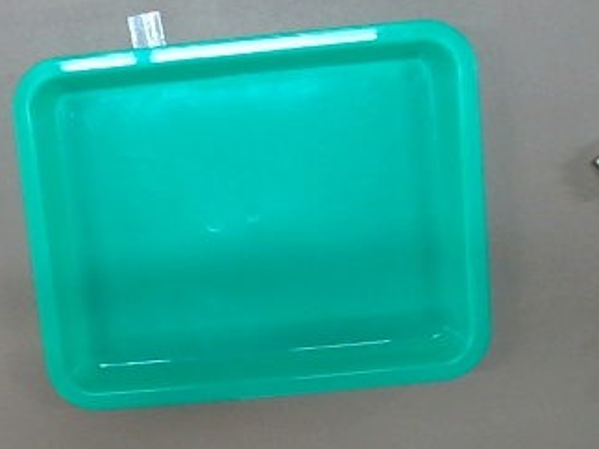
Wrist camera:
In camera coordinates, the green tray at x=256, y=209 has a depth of 0.548 meters.
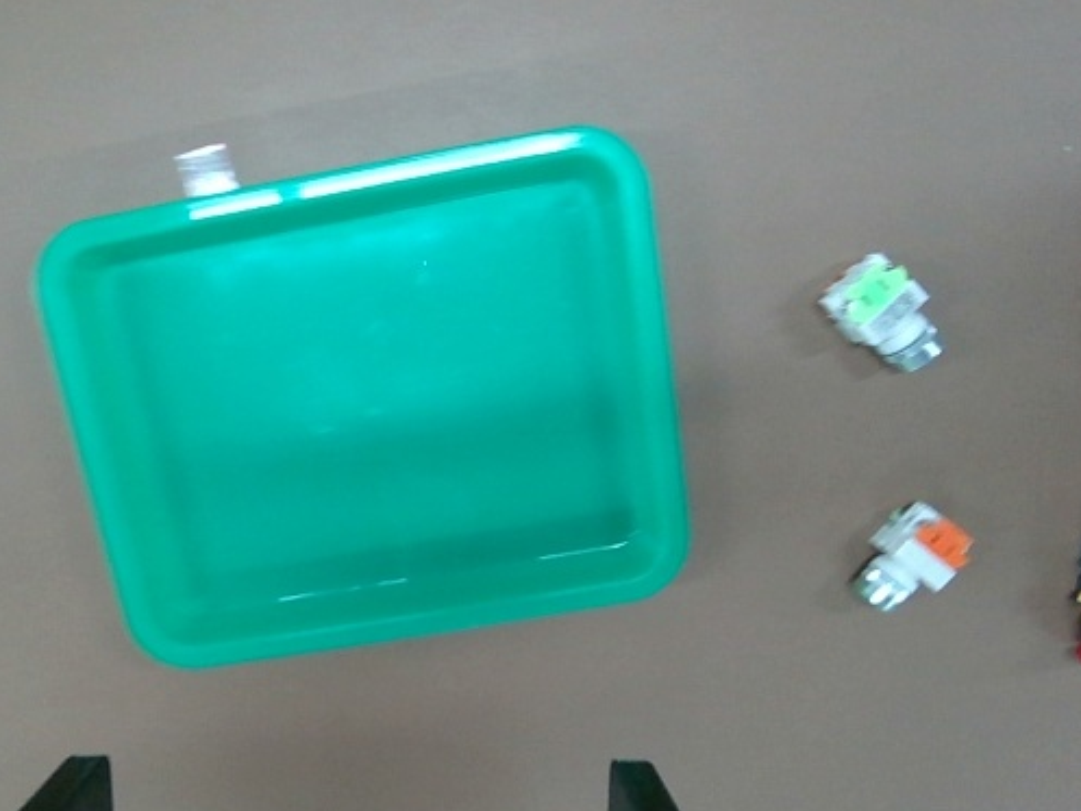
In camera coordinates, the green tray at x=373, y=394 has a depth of 0.494 meters.
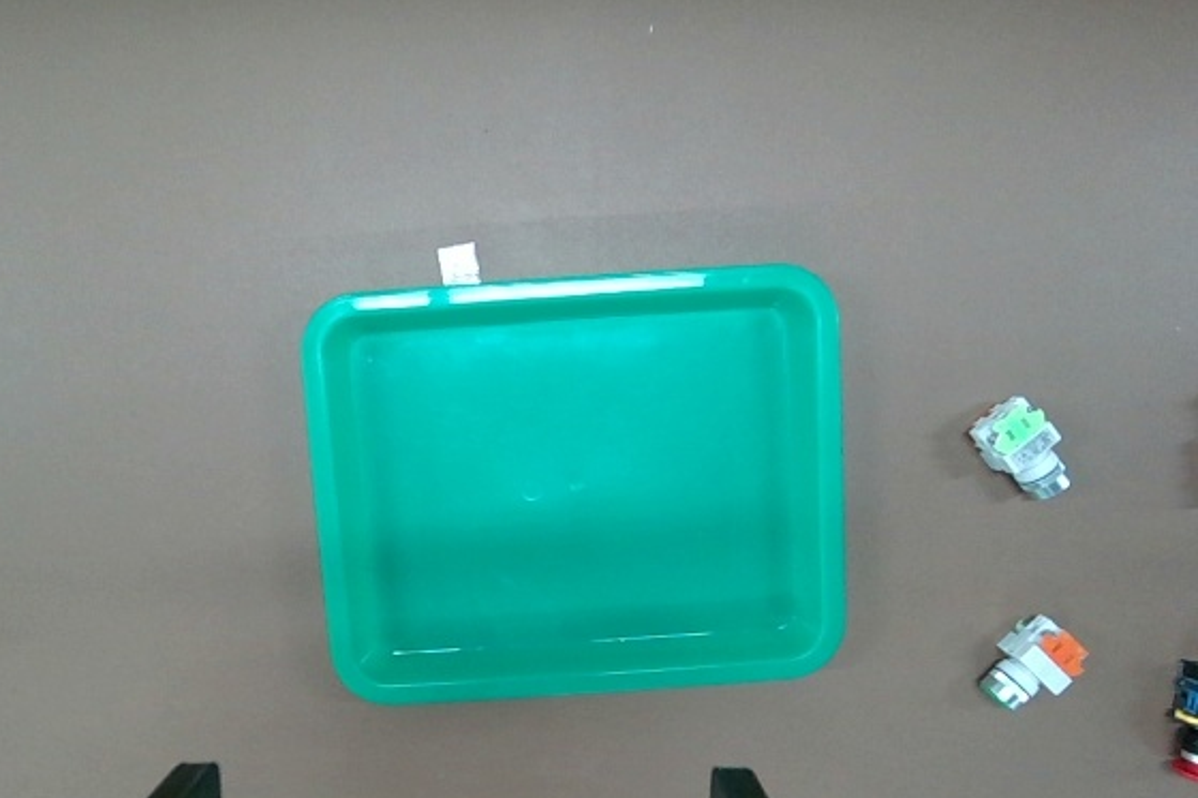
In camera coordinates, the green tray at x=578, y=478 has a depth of 0.549 meters.
